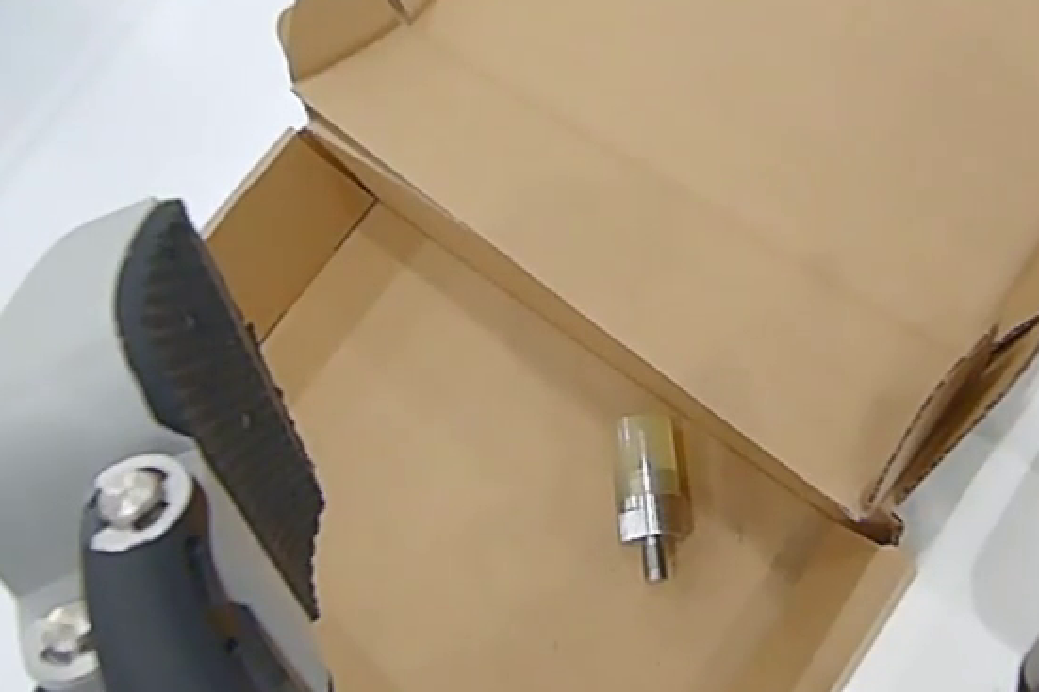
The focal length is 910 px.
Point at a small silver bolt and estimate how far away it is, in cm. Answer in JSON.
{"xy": [647, 491], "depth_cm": 33.5}
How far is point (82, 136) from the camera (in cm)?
166.1
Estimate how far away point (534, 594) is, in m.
0.351
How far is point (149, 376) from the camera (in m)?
0.088
